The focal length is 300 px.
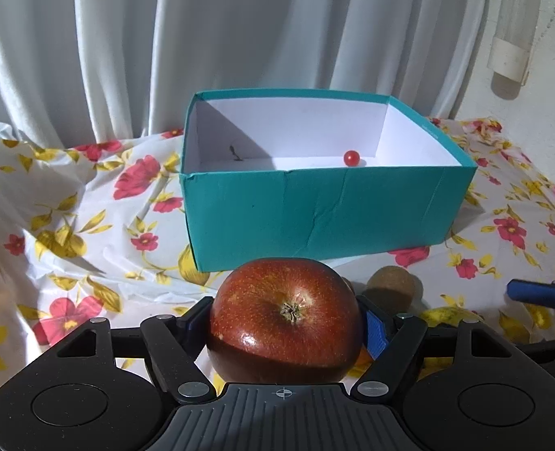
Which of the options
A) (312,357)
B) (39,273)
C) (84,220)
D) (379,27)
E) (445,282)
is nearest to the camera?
(312,357)

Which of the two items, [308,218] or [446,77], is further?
[446,77]

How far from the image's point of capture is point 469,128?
1.944 feet

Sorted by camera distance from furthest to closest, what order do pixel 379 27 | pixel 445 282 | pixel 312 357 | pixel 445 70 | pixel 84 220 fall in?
1. pixel 445 70
2. pixel 379 27
3. pixel 84 220
4. pixel 445 282
5. pixel 312 357

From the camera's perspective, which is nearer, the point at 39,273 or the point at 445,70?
the point at 39,273

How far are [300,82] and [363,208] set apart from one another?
14.73 inches

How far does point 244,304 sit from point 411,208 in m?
0.227

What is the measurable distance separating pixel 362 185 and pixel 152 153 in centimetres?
31.2

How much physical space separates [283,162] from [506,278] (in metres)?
0.346

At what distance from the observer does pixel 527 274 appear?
29.5cm

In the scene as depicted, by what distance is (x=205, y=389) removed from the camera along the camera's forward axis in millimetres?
61

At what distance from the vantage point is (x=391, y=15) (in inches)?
17.86

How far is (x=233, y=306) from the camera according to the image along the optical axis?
10.5 centimetres

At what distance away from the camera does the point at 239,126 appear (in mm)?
403

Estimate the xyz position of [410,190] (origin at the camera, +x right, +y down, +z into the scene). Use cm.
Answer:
(12.2, -3.2, 25.9)

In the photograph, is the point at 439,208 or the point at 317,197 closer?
the point at 317,197

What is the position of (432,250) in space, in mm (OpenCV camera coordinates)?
(181, 29, 322)

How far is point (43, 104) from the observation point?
0.365m

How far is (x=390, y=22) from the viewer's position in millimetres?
466

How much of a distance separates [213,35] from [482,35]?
0.641 meters

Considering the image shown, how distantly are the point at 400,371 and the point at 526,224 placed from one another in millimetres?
493

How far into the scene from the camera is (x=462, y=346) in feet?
0.235

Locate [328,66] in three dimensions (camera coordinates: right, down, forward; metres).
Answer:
(0.099, -0.309, 0.527)
